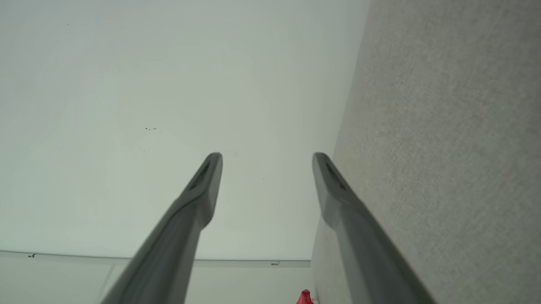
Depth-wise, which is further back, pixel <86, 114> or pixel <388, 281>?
pixel <86, 114>
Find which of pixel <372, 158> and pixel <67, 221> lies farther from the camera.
pixel <67, 221>
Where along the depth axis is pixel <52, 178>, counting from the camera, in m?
approx. 0.801 metres
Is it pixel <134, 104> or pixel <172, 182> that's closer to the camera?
pixel <134, 104>
